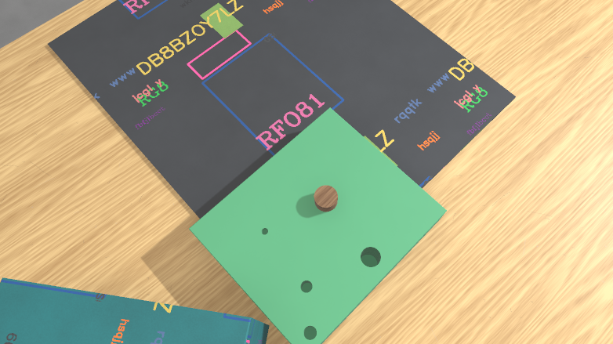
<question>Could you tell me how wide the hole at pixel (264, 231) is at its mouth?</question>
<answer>5 millimeters</answer>
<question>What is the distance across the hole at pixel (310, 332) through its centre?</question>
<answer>9 millimeters</answer>
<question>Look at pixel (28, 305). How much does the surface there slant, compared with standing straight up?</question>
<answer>90°</answer>
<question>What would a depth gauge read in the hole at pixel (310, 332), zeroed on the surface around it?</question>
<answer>7 millimeters</answer>
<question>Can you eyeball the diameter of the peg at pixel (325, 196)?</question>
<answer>17 millimeters</answer>
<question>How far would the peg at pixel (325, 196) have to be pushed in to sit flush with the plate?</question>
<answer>10 millimeters</answer>
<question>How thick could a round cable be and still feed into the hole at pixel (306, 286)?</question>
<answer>8 millimeters</answer>
